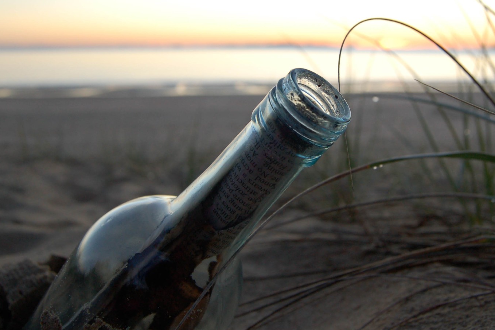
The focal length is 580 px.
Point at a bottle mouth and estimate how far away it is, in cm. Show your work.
Pixel: (315, 103)
Opposite edges: (285, 76), (344, 130)
Span in pixels = √((344 − 285)² + (130 − 76)²) = 80 px
Real span ≈ 2.7 cm
Distance = focal length × real span / span in pixels = 580 × 2.7 / 80 = 19.6 cm
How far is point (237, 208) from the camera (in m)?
0.221
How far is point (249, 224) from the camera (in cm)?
23.2
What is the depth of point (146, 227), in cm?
23.9
